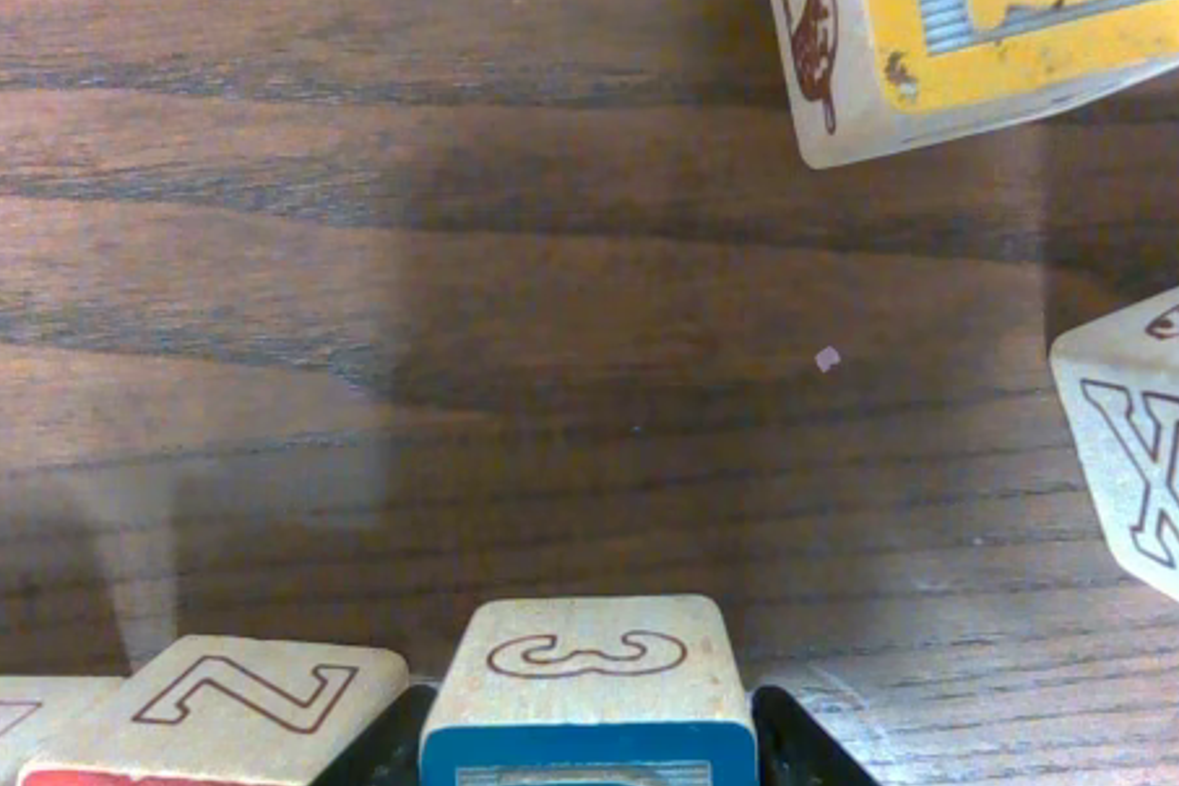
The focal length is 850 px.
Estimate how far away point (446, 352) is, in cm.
9.8
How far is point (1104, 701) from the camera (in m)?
0.103
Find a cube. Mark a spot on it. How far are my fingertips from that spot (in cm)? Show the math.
Where the fingertips would meet: pixel (574, 737), depth ≈ 9.5 cm
Cube: pixel (586, 737), depth ≈ 7.2 cm
Ahead = object depth − fingertip depth = 7.2 − 9.5 = -2.3 cm
Right of the fingertips ≈ 0.1 cm
Down from the fingertips ≈ -0.8 cm
Distance = √(ahead² + right² + down²) = √((-2.3)² + 0.1² + (-0.8)²) = 2.4 cm
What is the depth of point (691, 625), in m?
0.093
